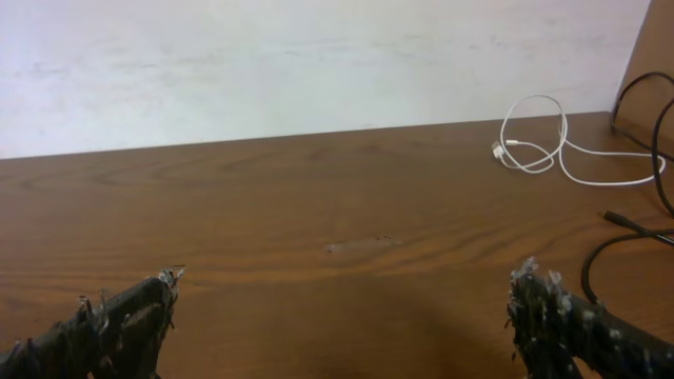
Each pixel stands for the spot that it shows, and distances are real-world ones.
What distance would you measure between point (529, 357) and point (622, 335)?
0.094 ft

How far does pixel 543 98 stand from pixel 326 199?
46.1 centimetres

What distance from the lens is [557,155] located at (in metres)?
0.499

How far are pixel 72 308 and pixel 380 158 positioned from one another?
16.12 inches

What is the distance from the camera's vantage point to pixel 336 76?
57.0 centimetres

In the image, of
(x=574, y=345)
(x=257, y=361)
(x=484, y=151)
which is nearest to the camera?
(x=574, y=345)

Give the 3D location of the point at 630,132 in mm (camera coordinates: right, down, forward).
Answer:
(484, -91, 552)

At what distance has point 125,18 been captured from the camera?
19.95 inches

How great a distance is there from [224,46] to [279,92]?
10.9cm

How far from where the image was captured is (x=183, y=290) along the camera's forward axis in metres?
0.322

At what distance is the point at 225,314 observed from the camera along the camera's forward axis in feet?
0.970

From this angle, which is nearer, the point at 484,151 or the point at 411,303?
the point at 411,303

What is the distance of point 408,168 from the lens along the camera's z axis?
19.37 inches

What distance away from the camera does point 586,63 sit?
0.585m

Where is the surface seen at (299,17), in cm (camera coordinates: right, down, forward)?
(-5.2, -26.1, 52.1)

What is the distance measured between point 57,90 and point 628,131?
0.936 metres

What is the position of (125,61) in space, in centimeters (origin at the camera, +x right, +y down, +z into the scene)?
(-33.0, -20.1, 53.8)

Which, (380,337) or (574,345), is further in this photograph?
(380,337)

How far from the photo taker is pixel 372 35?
0.541 metres

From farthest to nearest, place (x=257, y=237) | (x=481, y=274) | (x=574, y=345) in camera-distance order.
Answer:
1. (x=257, y=237)
2. (x=481, y=274)
3. (x=574, y=345)

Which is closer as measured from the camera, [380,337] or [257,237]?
[380,337]

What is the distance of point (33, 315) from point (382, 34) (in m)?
0.553

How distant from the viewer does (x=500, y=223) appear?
0.377m
